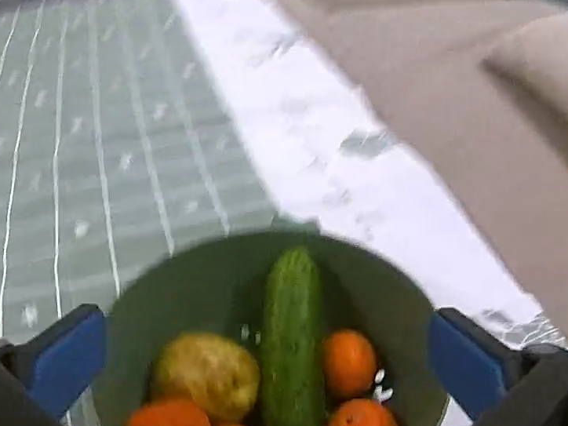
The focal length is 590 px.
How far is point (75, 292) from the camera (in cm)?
44.2
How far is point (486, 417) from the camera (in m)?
0.071
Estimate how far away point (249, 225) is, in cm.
50.0
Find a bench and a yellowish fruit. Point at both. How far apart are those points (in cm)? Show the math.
Bench: at (357, 157), depth ≈ 57.5 cm
Yellowish fruit: at (208, 376), depth ≈ 30.8 cm
Offset in the image plane ≈ 17.5 cm
Depth offset = 57.5 − 30.8 = 26.7 cm
Distance = √(offset in the image plane² + depth offset²) = √(17.5² + 26.7²) = 31.9 cm
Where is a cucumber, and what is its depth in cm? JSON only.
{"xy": [292, 353], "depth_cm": 32.3}
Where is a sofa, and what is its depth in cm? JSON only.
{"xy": [553, 196], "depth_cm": 51.1}
